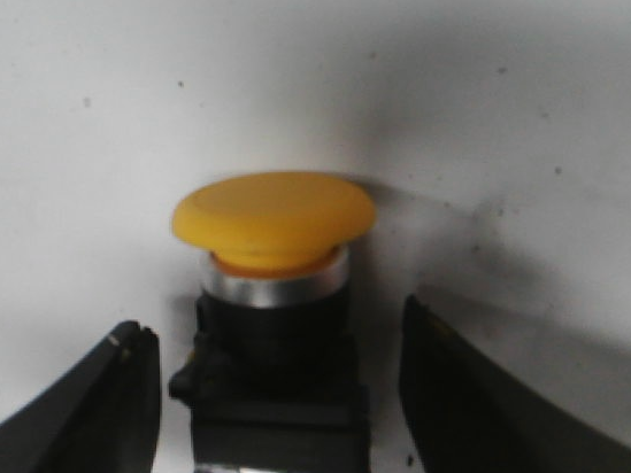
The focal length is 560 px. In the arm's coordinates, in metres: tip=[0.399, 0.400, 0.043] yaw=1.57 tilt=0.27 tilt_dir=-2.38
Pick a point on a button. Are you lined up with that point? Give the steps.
Button: at (276, 288)
Where the gripper would land: (279, 360)
Error right in the image ~ 0.002 m
Error up in the image ~ 0.019 m
Image right, in the arm's axes = (cos(yaw), sin(yaw)) = (cos(1.57), sin(1.57)) = (0.001, 1.000)
Image up, in the arm's axes = (-sin(yaw), cos(yaw)) = (-1.000, 0.001)
Move = error right * image right + error up * image up = 0.002 * (0.001, 1.000) + 0.019 * (-1.000, 0.001) = (-0.019, 0.002) m
Target = tip + move = (0.399, 0.400) + (-0.019, 0.002) = (0.380, 0.402) m
Distance to move = sqrt((-0.019)**2 + 0.002**2) = 0.019 m
Lined up (within 0.02 m)? 0.019 < 0.02, so yes
